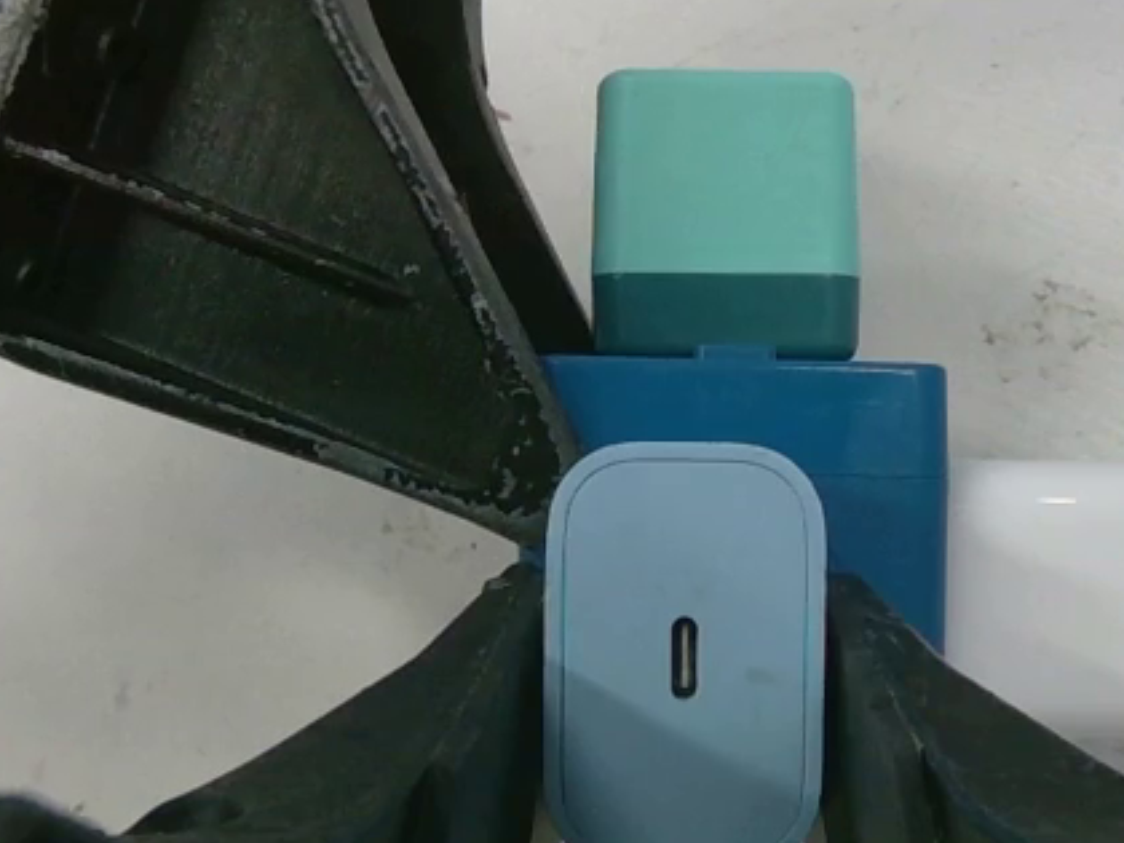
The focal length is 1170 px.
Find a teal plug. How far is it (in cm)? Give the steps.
Position in the image: (723, 145)
Edge pixels: (595, 214), (855, 214)
Size in the image = 855 − 595 = 260 px
Actual size ≈ 4.0 cm
Depth = focal length × actual size ÷ size in the image = 1170 × 4.0 ÷ 260 = 18.0 cm
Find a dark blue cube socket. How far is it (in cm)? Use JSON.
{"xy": [849, 418], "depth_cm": 15.9}
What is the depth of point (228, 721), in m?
0.30
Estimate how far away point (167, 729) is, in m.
0.30
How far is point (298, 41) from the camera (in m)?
0.14
